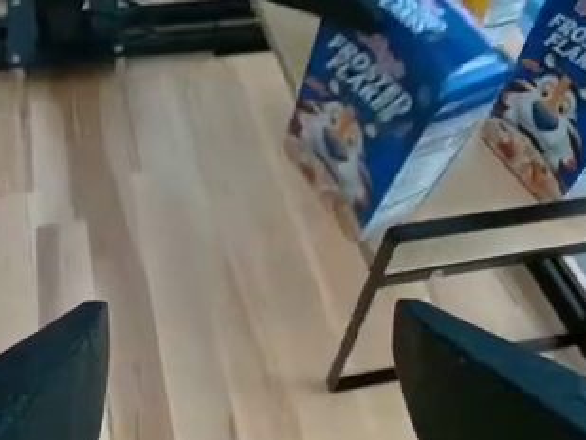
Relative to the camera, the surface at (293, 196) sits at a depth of 57.3 cm.
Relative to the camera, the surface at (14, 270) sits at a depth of 47.7 cm.
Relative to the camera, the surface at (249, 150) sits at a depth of 60.2 cm.
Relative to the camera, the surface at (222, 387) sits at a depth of 44.4 cm.
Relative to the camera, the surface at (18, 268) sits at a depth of 47.9 cm.
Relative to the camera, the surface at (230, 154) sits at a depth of 59.5 cm.
